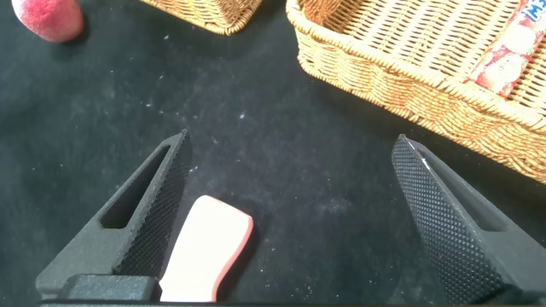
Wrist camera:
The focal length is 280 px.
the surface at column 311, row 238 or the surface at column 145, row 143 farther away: The surface at column 145, row 143.
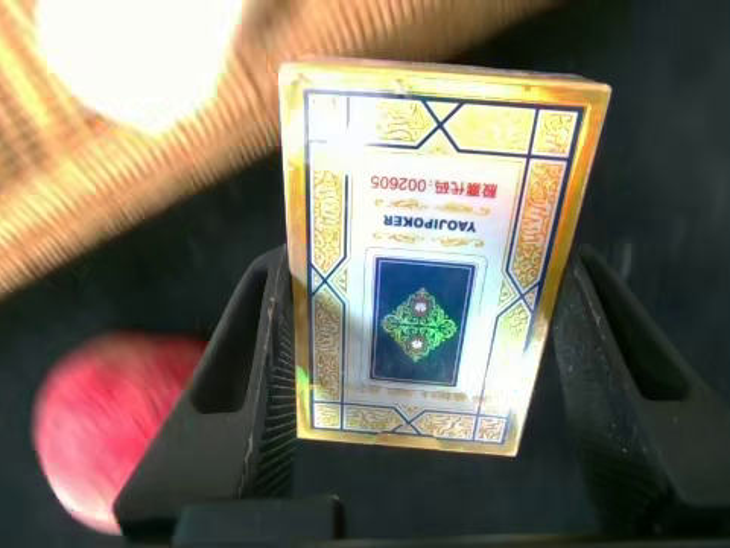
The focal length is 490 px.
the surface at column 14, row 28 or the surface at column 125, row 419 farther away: The surface at column 14, row 28.
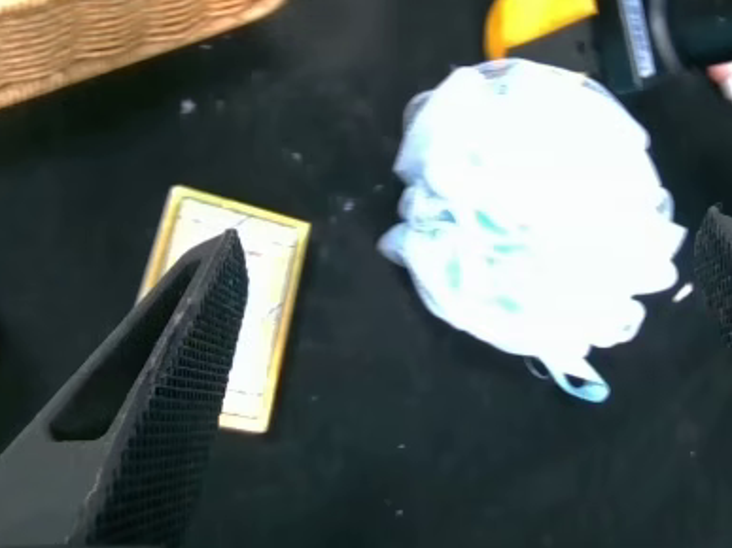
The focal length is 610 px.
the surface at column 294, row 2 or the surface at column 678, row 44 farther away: The surface at column 294, row 2.
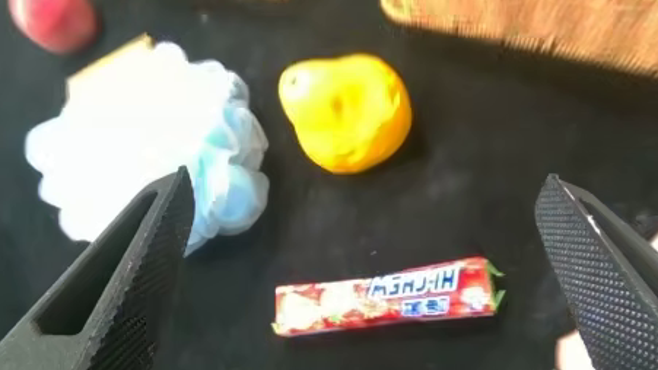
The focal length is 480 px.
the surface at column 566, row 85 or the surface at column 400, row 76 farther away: The surface at column 400, row 76.
